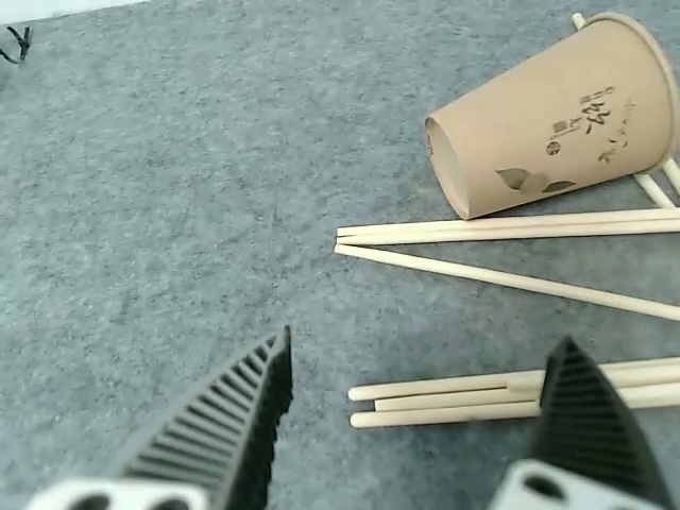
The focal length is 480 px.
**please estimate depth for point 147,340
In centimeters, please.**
Estimated at 21.0 centimeters.

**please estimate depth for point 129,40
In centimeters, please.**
Estimated at 31.3 centimeters.

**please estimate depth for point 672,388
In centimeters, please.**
Estimated at 17.6 centimeters.

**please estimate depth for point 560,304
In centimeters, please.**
Estimated at 19.7 centimeters.

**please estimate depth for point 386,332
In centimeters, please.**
Estimated at 19.7 centimeters.

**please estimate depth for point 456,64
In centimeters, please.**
Estimated at 27.0 centimeters.

